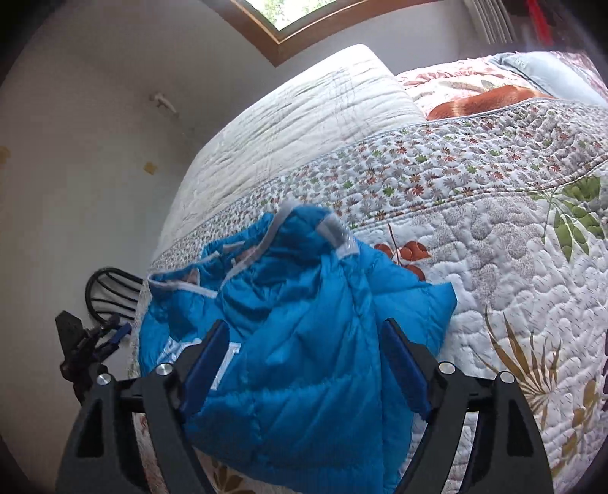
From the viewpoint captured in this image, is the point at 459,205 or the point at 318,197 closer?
the point at 459,205

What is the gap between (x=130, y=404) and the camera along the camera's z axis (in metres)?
0.06

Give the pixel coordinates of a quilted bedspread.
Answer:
[505,243]

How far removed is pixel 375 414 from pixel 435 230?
0.552 feet

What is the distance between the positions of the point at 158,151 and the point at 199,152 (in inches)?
28.17

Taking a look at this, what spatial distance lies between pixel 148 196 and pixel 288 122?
1321 mm

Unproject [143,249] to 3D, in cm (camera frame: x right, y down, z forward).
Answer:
(-103.4, -6.5, 124.5)

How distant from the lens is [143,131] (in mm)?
1279

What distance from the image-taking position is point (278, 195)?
0.37 m

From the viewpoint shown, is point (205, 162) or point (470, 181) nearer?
point (470, 181)

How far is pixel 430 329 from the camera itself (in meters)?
0.14

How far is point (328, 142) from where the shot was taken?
36.5 cm

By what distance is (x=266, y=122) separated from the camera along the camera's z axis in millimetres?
612

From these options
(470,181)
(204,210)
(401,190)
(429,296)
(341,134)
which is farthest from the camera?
(204,210)

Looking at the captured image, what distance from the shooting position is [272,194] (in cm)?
38.2

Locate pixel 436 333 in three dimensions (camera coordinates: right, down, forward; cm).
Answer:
(8.9, 5.0, 13.4)

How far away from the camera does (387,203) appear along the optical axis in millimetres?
241

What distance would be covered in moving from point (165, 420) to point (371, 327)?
0.14 m
